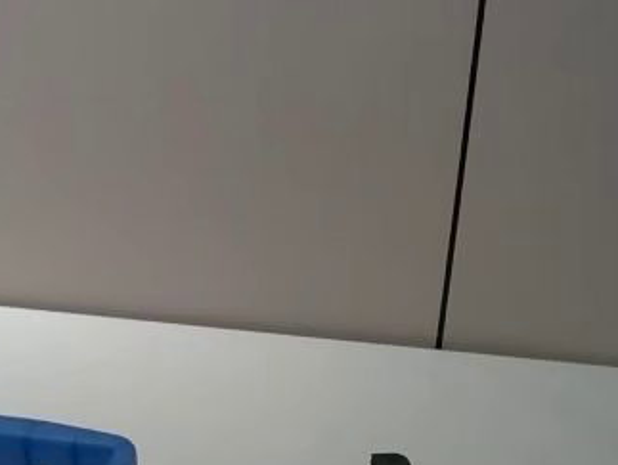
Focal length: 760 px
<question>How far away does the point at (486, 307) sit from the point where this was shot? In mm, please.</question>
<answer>565 millimetres</answer>
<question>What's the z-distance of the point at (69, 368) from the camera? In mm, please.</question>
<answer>514 millimetres</answer>
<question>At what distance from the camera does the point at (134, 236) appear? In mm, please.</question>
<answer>577 millimetres</answer>
